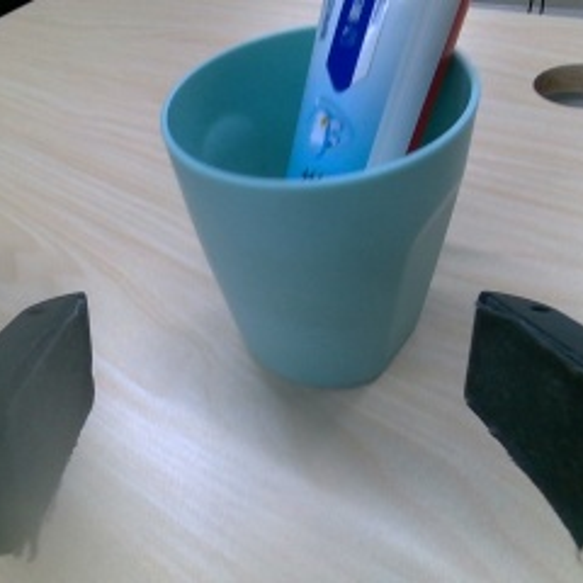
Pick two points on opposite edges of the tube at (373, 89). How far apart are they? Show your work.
True span ~ 3.6 cm
Edges: (308, 75), (430, 101)
Span in pixels = sqrt((430 - 308)**2 + (101 - 75)**2) = 125 px
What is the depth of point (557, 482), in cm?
7.7
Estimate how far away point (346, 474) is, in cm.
17.4
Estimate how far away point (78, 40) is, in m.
0.481
